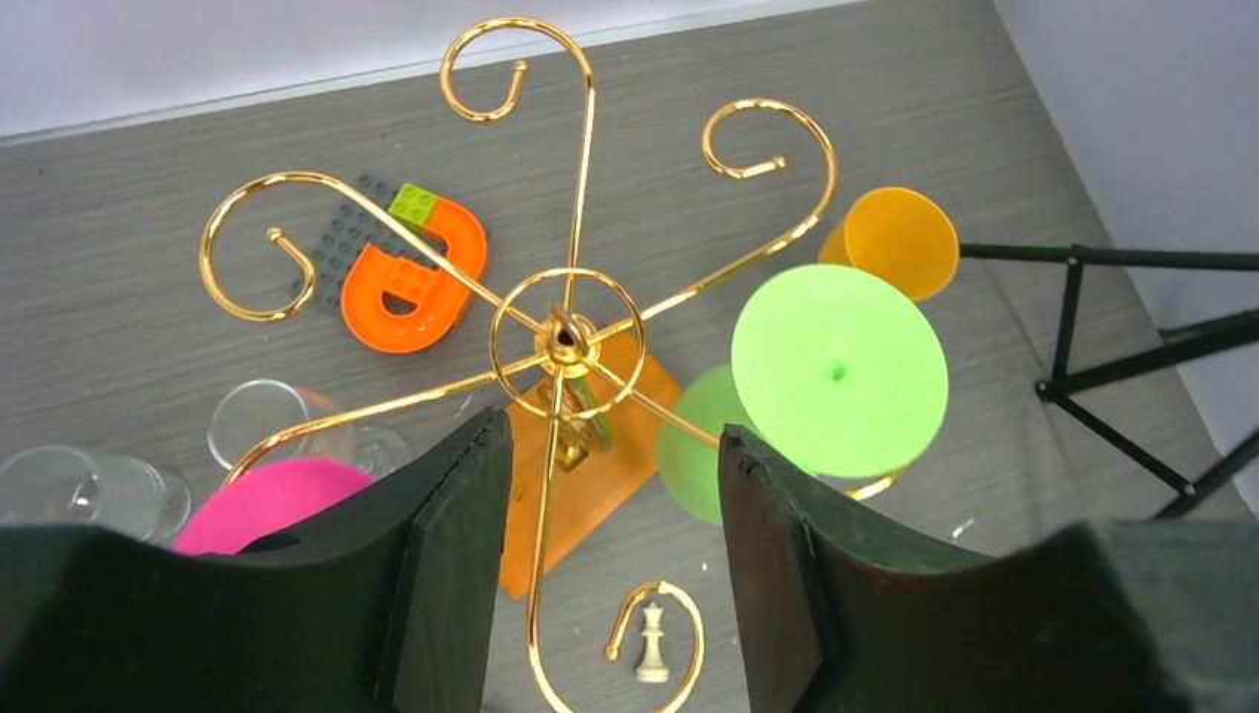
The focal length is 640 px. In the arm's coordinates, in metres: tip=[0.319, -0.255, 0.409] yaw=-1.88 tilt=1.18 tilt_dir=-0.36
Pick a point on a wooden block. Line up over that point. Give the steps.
Wooden block: pixel (596, 486)
Where the gripper would land: (563, 525)
Error right in the image ≈ 0.025 m
Error up in the image ≈ 0.031 m
Image right, in the arm's axes = (cos(yaw), sin(yaw)) = (cos(-1.88), sin(-1.88)) = (-0.304, -0.953)
Image up, in the arm's axes = (-sin(yaw), cos(yaw)) = (0.953, -0.304)
Move = error right · image right + error up · image up = 0.025 · (-0.304, -0.953) + 0.031 · (0.953, -0.304) = (0.022, -0.033) m
New position = tip + move = (0.319, -0.255) + (0.022, -0.033) = (0.341, -0.288) m
Distance to move = √(0.022² + (-0.033)²) = 0.040 m
Already lined up (within 0.02 m)? 0.040 ≥ 0.02, so no
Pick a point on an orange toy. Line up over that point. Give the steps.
Orange toy: pixel (382, 275)
Where the gripper would land: (563, 525)
Error right in the image ≈ -0.158 m
Error up in the image ≈ 0.202 m
Image right, in the arm's axes = (cos(yaw), sin(yaw)) = (cos(-1.88), sin(-1.88)) = (-0.304, -0.953)
Image up, in the arm's axes = (-sin(yaw), cos(yaw)) = (0.953, -0.304)
Move = error right · image right + error up · image up = -0.158 · (-0.304, -0.953) + 0.202 · (0.953, -0.304) = (0.241, 0.089) m
New position = tip + move = (0.319, -0.255) + (0.241, 0.089) = (0.560, -0.166) m
Distance to move = √(0.241² + 0.089²) = 0.257 m
Already lined up (within 0.02 m)? 0.257 ≥ 0.02, so no
